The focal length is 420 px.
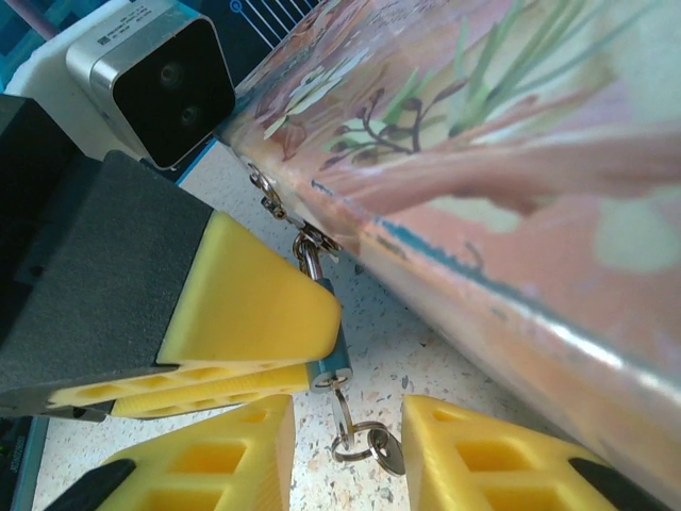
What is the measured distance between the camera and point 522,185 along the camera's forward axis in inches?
2.51

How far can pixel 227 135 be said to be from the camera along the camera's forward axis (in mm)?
157

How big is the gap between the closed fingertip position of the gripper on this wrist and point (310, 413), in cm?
9.3

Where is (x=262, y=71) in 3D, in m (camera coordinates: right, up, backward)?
(-0.036, 0.084, -0.186)

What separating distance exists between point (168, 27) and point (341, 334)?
11.1 cm

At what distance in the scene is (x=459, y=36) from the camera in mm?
100

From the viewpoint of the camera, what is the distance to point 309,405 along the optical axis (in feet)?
0.60

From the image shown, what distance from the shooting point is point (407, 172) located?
82 mm

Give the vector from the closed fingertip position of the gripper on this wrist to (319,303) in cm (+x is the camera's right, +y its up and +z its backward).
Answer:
(-0.7, 2.4, -1.0)

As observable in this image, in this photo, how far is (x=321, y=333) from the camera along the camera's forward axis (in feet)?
0.34

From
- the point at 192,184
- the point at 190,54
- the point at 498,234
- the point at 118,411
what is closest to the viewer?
the point at 498,234

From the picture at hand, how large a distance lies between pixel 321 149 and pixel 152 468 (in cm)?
8.0

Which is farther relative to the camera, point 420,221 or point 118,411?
point 118,411

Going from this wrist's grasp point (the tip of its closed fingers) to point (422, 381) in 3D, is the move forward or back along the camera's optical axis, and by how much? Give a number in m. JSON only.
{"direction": "forward", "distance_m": 0.060}

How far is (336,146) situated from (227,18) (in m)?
0.64

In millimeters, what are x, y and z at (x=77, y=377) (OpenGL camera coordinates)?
(-51, -22, -79)

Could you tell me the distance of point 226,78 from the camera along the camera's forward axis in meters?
0.16

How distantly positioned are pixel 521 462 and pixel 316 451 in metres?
0.12

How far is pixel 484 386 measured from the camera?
0.14 m

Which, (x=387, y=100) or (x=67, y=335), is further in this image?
(x=387, y=100)

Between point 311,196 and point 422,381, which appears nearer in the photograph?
point 311,196

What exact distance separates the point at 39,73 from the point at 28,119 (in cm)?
4.7

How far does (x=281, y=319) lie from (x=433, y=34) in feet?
0.27

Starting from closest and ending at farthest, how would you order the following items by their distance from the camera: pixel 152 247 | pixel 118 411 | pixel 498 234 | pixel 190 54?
pixel 498 234 → pixel 152 247 → pixel 118 411 → pixel 190 54

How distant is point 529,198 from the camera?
0.203ft

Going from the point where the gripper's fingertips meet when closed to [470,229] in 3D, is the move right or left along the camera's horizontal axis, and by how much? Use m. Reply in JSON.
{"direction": "right", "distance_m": 0.019}

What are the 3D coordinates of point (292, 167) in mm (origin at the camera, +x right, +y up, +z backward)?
(-13, 25, -112)
